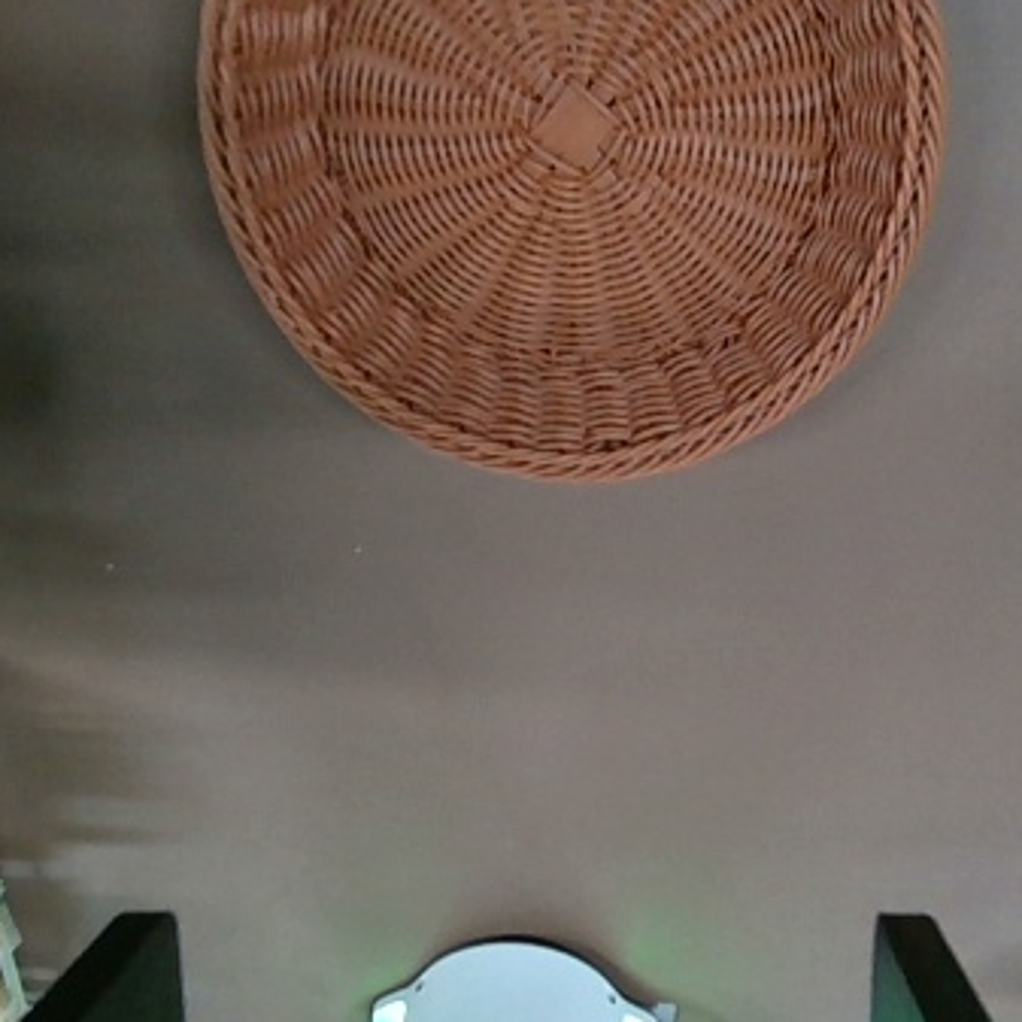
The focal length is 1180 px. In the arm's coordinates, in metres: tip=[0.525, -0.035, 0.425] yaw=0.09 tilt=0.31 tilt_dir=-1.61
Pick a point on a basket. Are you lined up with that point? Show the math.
Basket: at (574, 128)
Going straight down, the gripper lands at: (625, 259)
Gap right in the image ≈ -0.021 m
Gap up in the image ≈ 0.056 m
Image right, in the arm's axes = (cos(yaw), sin(yaw)) = (cos(0.09), sin(0.09)) = (0.996, 0.090)
Image up, in the arm's axes = (-sin(yaw), cos(yaw)) = (-0.090, 0.996)
Move = gap right · image right + gap up · image up = -0.021 · (0.996, 0.090) + 0.056 · (-0.090, 0.996) = (-0.026, 0.054) m
Goal = tip + move = (0.525, -0.035) + (-0.026, 0.054) = (0.499, 0.019) m
Distance to move = √((-0.026)² + 0.054²) = 0.060 m
Lined up (within 0.02 m)? 0.060 ≥ 0.02, so no
